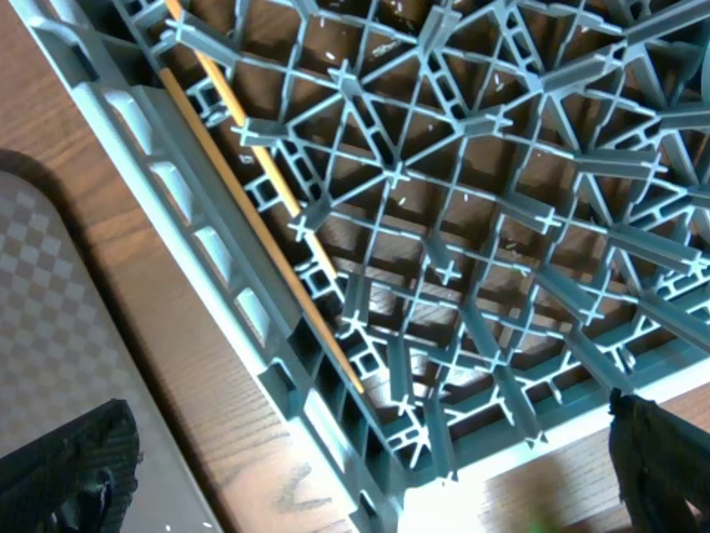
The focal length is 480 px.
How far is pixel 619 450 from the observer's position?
87 millimetres

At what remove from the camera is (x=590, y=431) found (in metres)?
0.32

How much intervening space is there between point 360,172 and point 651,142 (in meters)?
0.18

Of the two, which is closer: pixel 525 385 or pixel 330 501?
pixel 525 385

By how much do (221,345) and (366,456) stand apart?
130 mm

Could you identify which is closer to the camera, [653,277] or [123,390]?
[653,277]

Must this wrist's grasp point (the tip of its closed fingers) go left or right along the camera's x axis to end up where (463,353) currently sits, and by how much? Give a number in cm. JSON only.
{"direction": "right", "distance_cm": 7.4}

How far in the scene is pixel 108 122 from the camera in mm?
220

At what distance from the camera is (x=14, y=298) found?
0.35m

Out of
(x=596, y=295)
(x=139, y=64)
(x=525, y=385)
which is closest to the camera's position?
(x=139, y=64)

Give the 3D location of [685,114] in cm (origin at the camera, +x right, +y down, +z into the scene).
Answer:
(18.1, -8.3, 25.6)

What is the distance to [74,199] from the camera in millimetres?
332

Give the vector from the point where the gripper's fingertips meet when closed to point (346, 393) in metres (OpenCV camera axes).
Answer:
(-0.007, 0.052, 0.235)

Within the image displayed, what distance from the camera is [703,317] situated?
31.7 cm

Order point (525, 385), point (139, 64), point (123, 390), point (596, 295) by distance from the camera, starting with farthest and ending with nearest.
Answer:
point (123, 390) → point (525, 385) → point (596, 295) → point (139, 64)

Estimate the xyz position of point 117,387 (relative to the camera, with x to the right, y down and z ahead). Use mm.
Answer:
(-178, 91, 363)

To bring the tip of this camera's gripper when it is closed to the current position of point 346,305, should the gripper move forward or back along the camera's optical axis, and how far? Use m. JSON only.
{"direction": "forward", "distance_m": 0.200}

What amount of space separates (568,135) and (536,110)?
0.03 m

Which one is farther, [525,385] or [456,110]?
[525,385]

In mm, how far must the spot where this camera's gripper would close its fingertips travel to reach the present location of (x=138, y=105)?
225

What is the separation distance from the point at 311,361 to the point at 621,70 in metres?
0.26

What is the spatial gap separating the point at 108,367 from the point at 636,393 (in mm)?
372

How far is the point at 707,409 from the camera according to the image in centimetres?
34.8

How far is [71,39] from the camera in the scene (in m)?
0.23

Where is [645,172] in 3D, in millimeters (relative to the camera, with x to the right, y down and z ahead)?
(162, -52, 262)

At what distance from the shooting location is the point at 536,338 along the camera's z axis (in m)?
0.33

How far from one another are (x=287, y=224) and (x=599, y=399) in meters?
0.24
